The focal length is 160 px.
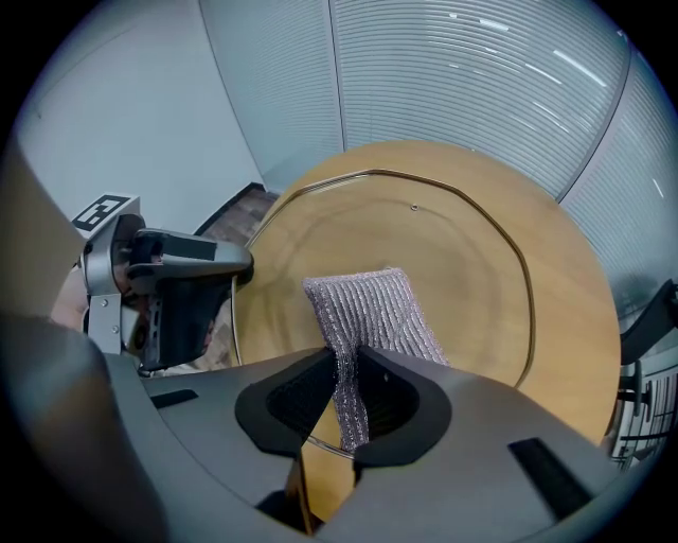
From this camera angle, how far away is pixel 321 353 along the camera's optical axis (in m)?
0.10

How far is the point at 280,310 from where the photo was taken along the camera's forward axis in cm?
18.9

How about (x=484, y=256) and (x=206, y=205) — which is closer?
(x=484, y=256)

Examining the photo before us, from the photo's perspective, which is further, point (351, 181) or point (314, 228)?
point (351, 181)

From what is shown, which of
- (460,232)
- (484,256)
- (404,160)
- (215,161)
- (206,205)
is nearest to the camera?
(484,256)

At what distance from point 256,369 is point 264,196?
186.9cm

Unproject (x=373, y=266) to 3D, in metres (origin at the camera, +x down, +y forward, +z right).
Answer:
(-0.004, 0.208, 0.036)

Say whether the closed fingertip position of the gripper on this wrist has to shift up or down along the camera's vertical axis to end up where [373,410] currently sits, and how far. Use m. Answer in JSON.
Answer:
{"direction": "down", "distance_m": 0.038}

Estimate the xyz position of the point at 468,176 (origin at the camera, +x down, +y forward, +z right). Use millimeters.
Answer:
(-239, 316, 314)

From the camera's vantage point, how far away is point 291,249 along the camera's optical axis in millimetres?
234

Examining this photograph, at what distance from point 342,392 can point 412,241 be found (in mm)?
207

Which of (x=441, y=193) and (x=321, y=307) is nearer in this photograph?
(x=321, y=307)

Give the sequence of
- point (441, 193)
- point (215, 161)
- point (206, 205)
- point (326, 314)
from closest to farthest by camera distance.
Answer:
point (326, 314) → point (441, 193) → point (215, 161) → point (206, 205)

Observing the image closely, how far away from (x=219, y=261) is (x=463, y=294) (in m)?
0.26

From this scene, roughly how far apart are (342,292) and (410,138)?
0.80 m

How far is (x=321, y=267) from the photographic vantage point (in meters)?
0.21

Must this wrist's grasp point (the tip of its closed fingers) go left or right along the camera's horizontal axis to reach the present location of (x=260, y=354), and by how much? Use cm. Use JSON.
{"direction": "left", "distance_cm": 9.4}

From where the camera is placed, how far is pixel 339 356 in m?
0.10

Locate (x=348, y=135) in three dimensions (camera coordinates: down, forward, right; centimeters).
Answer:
(-71.5, 70.4, 1.0)

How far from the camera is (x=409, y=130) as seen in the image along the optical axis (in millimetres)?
536

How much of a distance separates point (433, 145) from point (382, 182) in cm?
34.8

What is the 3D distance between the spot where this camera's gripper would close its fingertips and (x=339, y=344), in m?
0.003

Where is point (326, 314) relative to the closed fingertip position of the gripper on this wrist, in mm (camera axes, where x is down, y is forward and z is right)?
(-21, 5, -7)

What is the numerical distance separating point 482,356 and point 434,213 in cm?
22.7

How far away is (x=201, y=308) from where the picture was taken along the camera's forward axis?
0.381ft

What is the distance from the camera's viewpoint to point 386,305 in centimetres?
11.7

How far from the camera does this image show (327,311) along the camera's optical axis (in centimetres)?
11.2
